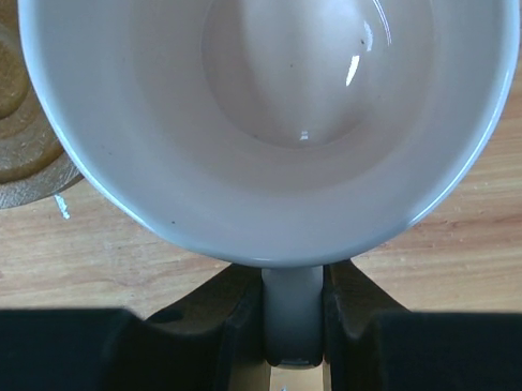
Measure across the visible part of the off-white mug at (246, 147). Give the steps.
Physical size ≈ 7.5 cm
Edge pixels: (64, 147), (482, 147)
Size in pixels = 482 - 64 = 418 px
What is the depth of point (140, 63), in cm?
9.7
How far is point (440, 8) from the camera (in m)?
0.094
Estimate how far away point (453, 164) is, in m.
0.079
